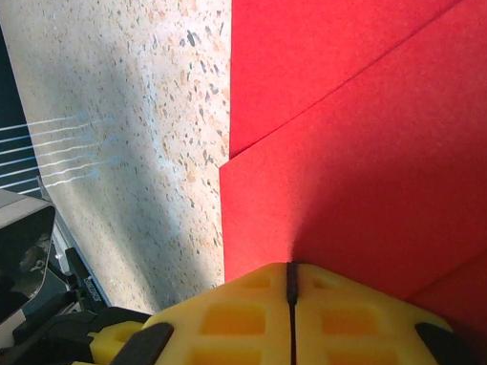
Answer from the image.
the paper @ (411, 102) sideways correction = 0.7 in right
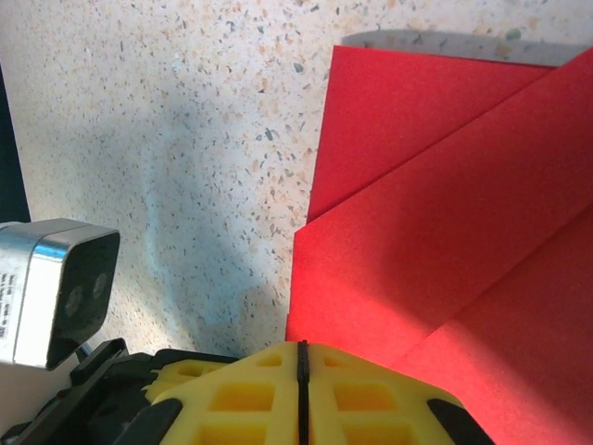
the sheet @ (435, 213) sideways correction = 1.3 in right
